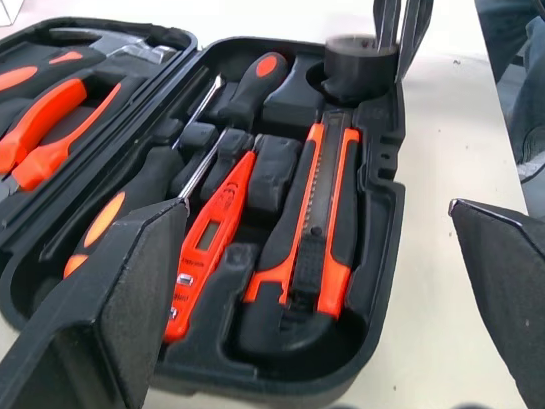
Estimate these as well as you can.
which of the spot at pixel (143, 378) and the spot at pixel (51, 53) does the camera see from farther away The spot at pixel (51, 53)
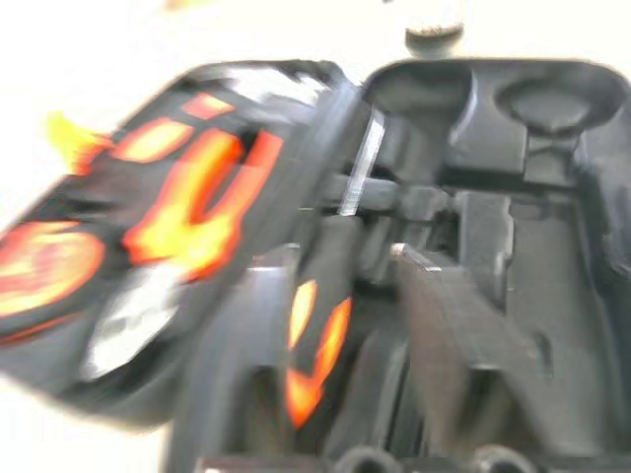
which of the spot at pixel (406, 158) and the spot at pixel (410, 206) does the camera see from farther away The spot at pixel (406, 158)
